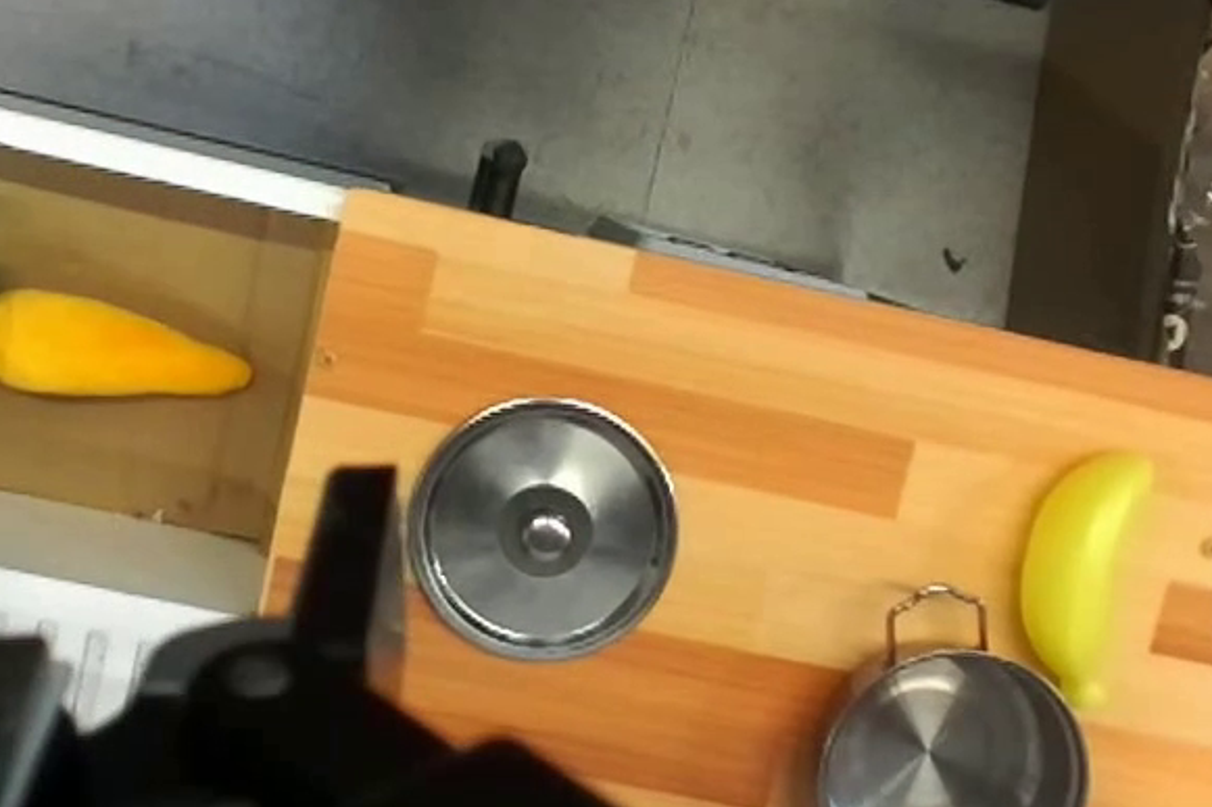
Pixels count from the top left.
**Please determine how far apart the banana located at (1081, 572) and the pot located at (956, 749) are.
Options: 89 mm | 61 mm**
89 mm

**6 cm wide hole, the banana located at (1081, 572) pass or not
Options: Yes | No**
Yes

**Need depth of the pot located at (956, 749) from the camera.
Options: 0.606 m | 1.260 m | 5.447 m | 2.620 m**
0.606 m

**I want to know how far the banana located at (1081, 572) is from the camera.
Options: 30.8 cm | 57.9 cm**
57.9 cm

